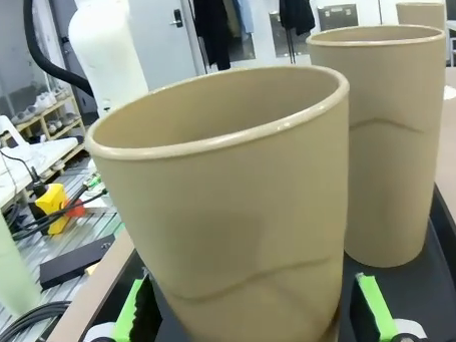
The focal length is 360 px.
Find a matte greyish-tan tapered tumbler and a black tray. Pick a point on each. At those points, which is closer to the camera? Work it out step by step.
Matte greyish-tan tapered tumbler: at (221, 166), depth ≈ 8.2 cm
Black tray: at (436, 292), depth ≈ 21.4 cm
Comparison: 8.2 < 21.4
Closer to the camera: matte greyish-tan tapered tumbler
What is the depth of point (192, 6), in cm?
348.8
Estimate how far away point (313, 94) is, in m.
0.132
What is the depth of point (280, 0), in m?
3.277
